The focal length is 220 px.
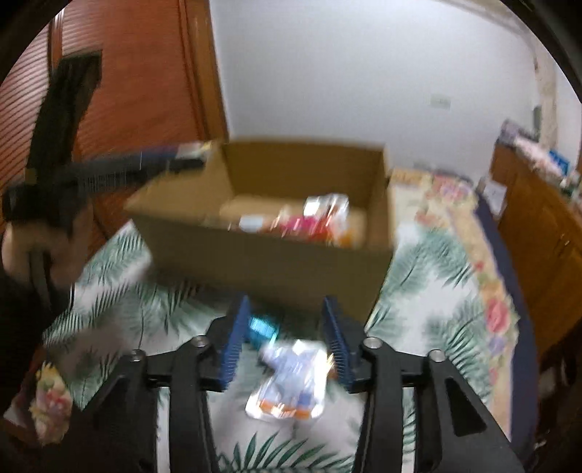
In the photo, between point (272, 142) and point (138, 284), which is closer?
point (138, 284)

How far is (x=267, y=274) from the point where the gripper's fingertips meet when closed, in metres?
0.079

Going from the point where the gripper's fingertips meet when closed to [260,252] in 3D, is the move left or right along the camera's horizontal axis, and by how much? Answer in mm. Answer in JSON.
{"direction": "left", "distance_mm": 21}

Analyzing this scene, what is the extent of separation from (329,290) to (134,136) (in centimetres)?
95.5

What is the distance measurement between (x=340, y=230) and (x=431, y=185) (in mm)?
954

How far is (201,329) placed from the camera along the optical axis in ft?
0.777

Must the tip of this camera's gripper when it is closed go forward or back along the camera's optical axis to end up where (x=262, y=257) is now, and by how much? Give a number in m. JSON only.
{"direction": "forward", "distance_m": 0.062}

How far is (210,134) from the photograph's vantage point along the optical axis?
113.0cm

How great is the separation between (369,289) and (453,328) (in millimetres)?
146

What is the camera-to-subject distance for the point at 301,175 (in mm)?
382

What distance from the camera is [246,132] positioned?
2.068 m

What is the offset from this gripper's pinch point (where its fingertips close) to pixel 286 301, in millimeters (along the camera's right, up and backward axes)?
(1, -27, -102)

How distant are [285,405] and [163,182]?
32.3 centimetres

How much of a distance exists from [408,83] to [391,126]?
0.423m

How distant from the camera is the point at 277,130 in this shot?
1935mm

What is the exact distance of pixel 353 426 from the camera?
0.472 ft

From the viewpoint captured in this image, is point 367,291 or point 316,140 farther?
point 316,140

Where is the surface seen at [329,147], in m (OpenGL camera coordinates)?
(0.072, 0.150, -0.331)

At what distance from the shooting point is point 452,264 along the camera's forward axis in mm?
268

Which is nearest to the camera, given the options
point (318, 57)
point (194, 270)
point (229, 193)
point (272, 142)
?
point (194, 270)

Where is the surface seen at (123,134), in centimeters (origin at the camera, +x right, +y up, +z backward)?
(-63.7, 42.3, -64.6)

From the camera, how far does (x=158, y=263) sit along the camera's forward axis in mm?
301

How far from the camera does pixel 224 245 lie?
0.197 m

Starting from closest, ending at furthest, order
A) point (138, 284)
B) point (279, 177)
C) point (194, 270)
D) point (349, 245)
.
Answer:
point (349, 245), point (194, 270), point (138, 284), point (279, 177)

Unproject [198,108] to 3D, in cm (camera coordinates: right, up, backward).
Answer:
(-45.6, 70.2, -97.3)

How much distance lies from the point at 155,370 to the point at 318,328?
19.2 centimetres
